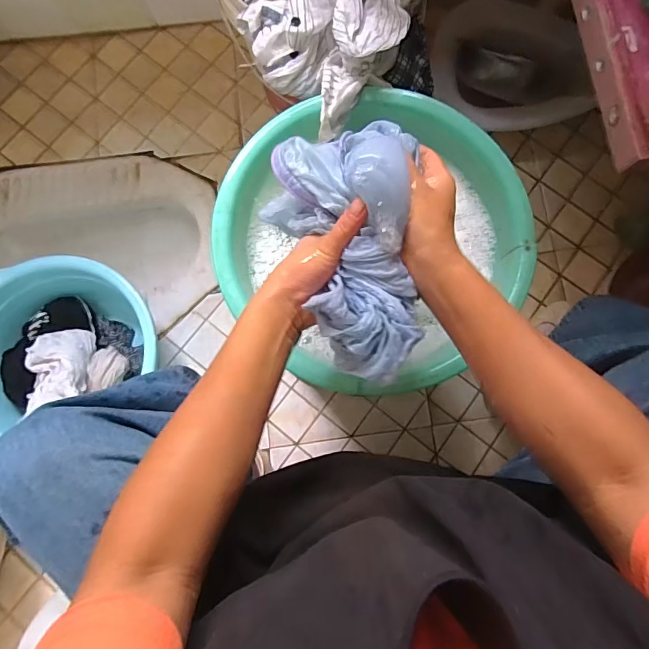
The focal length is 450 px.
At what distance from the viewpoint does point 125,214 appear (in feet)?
3.17

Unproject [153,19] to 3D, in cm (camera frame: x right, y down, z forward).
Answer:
(-37.0, -66.4, 93.7)

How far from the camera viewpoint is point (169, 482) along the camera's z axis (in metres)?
0.32

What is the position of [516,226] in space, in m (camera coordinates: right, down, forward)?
(0.225, -0.116, 0.500)

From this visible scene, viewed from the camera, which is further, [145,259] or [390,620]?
[145,259]

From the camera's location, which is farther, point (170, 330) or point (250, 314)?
point (170, 330)

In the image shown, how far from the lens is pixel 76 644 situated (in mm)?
244

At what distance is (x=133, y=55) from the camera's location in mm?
954

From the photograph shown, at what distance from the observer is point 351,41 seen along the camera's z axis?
18.69 inches

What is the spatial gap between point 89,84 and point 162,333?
0.57 m

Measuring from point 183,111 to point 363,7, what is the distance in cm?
57.6

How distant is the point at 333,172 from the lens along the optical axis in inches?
14.24

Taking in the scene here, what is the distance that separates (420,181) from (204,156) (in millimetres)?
722

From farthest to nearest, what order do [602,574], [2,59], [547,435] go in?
[2,59]
[547,435]
[602,574]

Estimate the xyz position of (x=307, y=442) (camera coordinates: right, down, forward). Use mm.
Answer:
(-28, 211, 843)

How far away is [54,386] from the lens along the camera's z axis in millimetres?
743

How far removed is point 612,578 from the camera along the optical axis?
0.21 m

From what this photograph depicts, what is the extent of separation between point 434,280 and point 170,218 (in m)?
0.81

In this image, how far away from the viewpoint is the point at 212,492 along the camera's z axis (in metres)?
0.32

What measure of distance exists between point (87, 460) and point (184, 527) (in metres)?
0.16

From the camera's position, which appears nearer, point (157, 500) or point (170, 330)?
point (157, 500)

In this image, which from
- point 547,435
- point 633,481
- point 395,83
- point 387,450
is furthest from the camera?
point 387,450

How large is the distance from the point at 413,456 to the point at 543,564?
599 millimetres
